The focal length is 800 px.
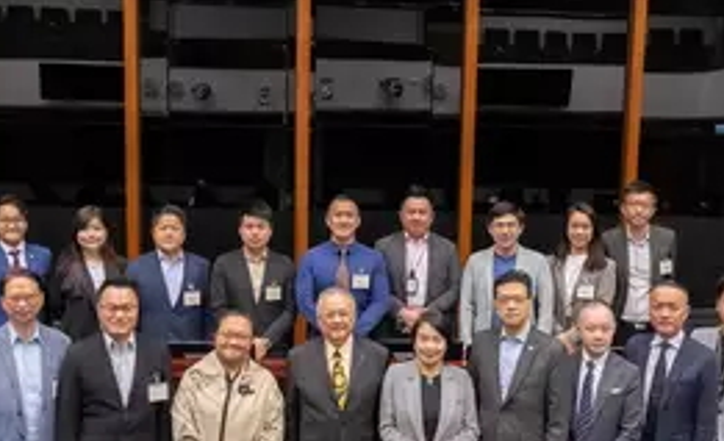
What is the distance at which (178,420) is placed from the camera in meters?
3.28

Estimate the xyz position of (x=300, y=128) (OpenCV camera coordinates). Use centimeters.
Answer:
(-40, -60, 521)

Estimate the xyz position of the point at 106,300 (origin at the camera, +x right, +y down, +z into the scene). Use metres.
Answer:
(-1.02, 0.31, 3.23)

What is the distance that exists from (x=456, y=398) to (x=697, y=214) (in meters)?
2.90

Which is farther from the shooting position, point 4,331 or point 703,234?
point 703,234

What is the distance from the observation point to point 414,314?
14.6 ft

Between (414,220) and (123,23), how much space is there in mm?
2314

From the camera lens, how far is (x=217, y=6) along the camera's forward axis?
5.09 metres

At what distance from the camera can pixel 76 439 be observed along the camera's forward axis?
328 centimetres

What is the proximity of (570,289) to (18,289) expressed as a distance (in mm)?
2793

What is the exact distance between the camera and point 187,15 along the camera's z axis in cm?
508

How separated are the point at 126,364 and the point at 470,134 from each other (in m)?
2.80

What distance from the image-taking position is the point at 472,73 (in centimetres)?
517

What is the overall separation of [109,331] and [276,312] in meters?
1.18

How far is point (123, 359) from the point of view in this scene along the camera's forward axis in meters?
3.33

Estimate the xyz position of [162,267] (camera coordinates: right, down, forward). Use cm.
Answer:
(-105, 24, 427)

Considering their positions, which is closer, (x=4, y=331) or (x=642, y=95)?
(x=4, y=331)

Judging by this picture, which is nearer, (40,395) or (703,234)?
(40,395)

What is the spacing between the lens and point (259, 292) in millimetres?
4268

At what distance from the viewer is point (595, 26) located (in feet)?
17.1

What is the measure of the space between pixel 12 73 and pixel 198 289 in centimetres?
206
